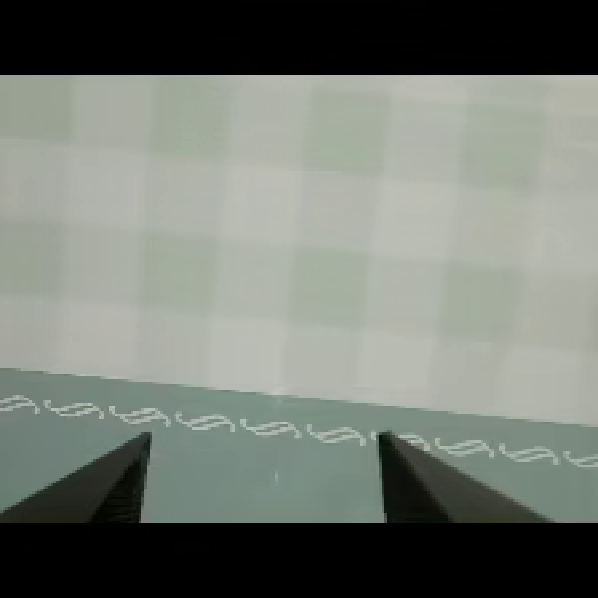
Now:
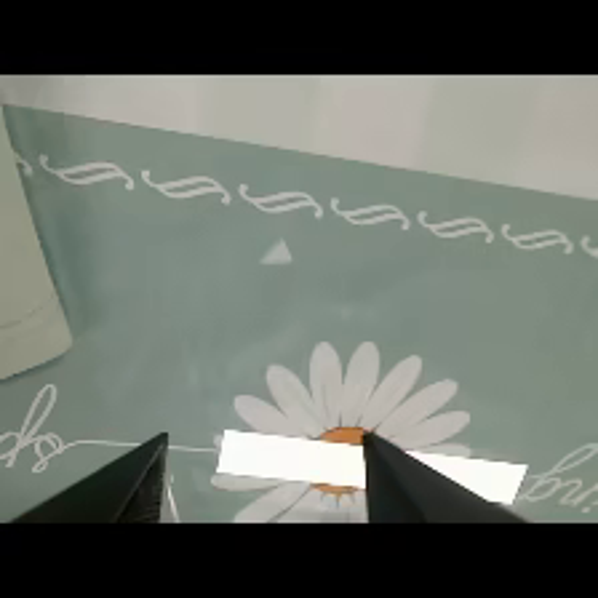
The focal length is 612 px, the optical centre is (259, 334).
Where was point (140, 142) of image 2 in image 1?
[239, 399]
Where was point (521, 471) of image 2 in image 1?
out of view
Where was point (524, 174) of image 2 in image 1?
[514, 409]
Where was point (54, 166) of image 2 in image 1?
[183, 417]
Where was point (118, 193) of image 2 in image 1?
[225, 432]
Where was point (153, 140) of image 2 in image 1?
[248, 397]
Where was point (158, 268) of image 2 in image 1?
[251, 483]
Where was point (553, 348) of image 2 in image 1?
out of view
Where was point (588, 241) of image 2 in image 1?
[577, 456]
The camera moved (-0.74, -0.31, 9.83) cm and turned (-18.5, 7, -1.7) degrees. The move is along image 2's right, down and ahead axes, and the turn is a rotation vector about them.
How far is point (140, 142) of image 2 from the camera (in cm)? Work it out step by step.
In image 1: (239, 399)
Lens distortion: small
With the camera's turn undone = (239, 399) rotated by (18.5, -7, 1.7) degrees = (163, 197)
Parallax in y = 197 - 142 = 55 px
Pixels from centre = 197 - 334 = -137 px
Depth = (focal length * move down - pixels from centre * move ahead) / parallax = (612 * (-0.31) - (-137) * 9.83) / 55 = (-189.72 - (-1346.71)) / 55 = 1156.99 / 55 = 21.0 cm
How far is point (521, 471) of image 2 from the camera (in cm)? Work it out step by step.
In image 1: out of view, so can't triangulate
Depth by eye: about 29.4 cm
